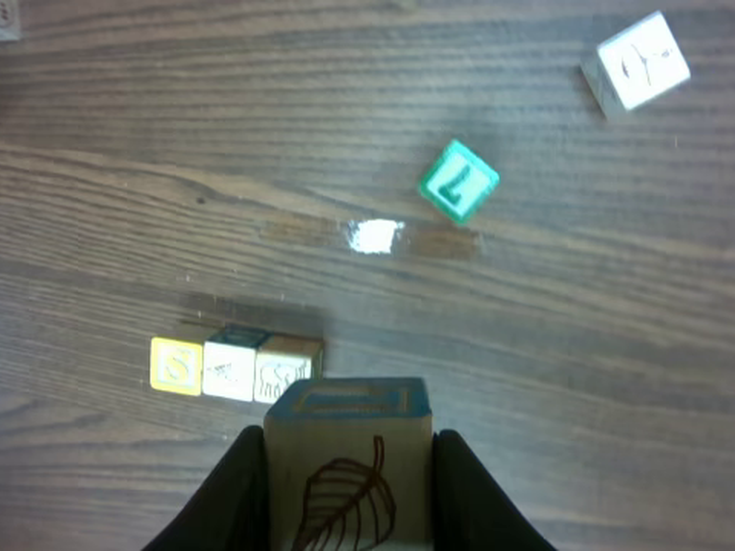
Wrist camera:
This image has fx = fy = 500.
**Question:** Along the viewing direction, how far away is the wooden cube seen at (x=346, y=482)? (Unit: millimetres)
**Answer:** Looks like 82 millimetres.

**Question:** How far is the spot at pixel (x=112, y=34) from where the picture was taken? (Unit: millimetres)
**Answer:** It's about 277 millimetres away.

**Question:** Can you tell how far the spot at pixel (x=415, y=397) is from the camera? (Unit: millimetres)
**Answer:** The camera is 93 millimetres from the spot at pixel (x=415, y=397).

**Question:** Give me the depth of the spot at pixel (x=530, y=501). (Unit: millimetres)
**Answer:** 291 millimetres from the camera.

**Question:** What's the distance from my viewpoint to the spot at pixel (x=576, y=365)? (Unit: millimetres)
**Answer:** It's 273 millimetres away.

